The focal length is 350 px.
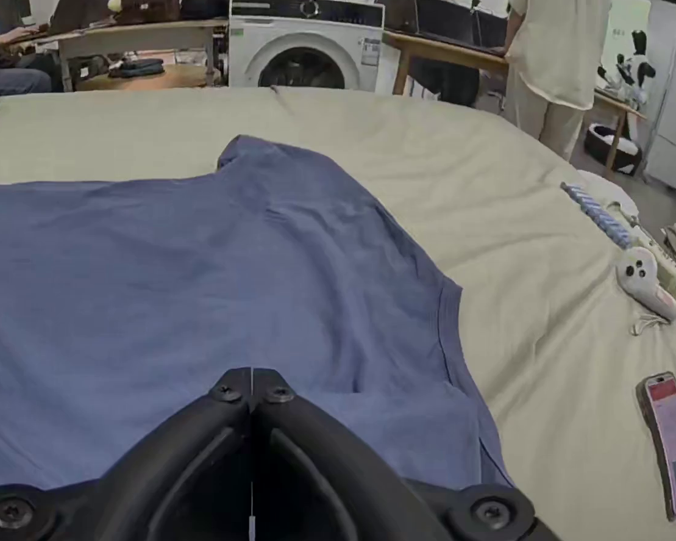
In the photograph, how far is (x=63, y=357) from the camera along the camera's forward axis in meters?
0.191

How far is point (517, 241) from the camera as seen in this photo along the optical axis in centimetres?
42.3

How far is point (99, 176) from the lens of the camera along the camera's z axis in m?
0.373

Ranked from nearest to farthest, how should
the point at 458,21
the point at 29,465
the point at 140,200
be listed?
the point at 29,465 → the point at 140,200 → the point at 458,21

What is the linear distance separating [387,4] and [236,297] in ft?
5.188

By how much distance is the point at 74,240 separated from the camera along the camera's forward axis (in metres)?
0.273

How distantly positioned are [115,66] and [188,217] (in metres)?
1.921

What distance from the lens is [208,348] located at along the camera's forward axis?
9.30 inches

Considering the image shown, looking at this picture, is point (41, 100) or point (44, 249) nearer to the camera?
point (44, 249)

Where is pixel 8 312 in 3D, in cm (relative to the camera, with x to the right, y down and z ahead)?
(-26.6, 4.8, 19.6)

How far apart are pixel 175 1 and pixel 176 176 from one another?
110.9cm

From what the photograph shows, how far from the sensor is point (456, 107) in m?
0.950

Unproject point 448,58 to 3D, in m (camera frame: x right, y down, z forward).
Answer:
(0.492, -0.810, 1.189)

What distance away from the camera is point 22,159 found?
372mm

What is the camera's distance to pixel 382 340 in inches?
10.85

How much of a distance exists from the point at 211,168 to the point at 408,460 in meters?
0.408

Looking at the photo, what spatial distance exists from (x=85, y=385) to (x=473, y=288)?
0.345 meters

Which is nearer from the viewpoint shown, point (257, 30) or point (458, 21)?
point (257, 30)

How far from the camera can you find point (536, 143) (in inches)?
32.80

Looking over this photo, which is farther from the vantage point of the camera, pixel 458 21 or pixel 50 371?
pixel 458 21

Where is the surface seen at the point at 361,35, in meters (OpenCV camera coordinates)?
(0.134, -0.855, 1.099)

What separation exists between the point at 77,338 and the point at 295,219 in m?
0.238

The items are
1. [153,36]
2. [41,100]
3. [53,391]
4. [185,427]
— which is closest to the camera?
[185,427]
